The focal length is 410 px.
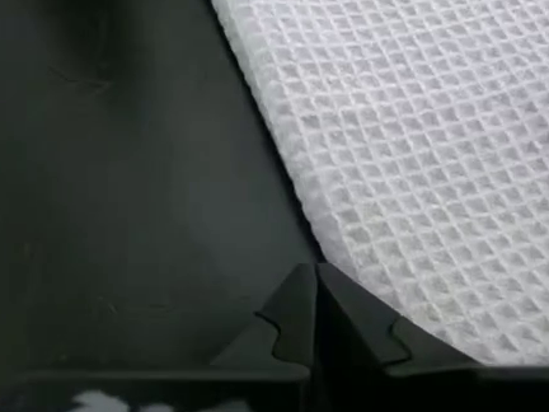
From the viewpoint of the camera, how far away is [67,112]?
0.142 meters

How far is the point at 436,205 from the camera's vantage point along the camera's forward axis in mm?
127

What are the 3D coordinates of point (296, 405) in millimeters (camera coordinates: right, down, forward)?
(2, 17, 35)

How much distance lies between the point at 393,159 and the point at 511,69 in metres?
0.061

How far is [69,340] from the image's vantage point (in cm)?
11.5

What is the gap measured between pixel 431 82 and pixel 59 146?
13.1 cm

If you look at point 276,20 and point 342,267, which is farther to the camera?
point 276,20

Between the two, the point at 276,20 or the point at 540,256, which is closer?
the point at 540,256

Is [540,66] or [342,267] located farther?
[540,66]

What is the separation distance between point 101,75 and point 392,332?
0.439ft

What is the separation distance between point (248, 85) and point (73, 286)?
89 millimetres

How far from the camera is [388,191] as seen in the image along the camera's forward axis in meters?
0.128

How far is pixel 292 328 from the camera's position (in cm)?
6.8

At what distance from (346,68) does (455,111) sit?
1.60 inches

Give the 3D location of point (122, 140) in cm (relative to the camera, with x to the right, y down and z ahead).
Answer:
(-5.2, -2.2, 13.9)

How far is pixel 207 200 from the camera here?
5.27 inches

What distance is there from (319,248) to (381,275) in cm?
2.1

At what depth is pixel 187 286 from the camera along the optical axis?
0.124m

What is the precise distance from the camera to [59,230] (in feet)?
0.417

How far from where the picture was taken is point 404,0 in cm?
16.2

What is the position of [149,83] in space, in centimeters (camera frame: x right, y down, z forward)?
(-4.5, -4.4, 14.8)
